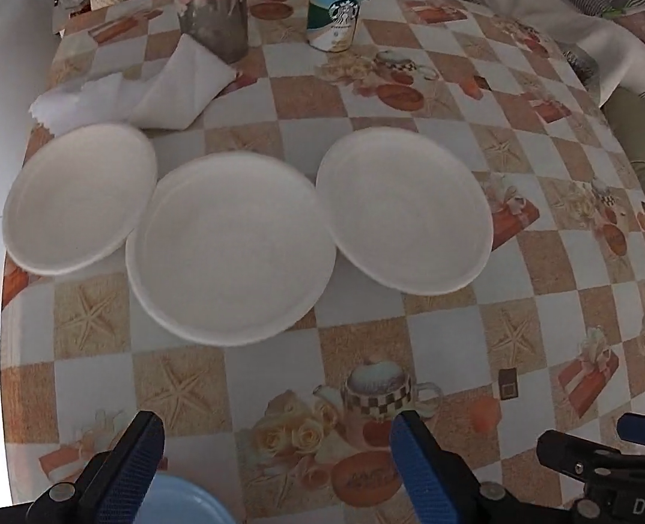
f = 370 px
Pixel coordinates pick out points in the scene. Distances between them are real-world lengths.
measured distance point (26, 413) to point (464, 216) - 0.37 metres
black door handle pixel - black door handle not found
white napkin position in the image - (160, 86)
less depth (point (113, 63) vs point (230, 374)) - point (230, 374)
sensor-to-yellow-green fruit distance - no yellow-green fruit visible
